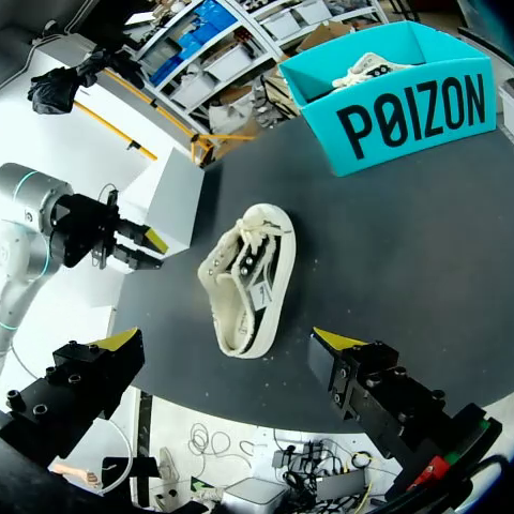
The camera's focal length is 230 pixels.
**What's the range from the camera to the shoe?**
32.4 cm.

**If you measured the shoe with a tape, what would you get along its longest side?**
24.5 cm.

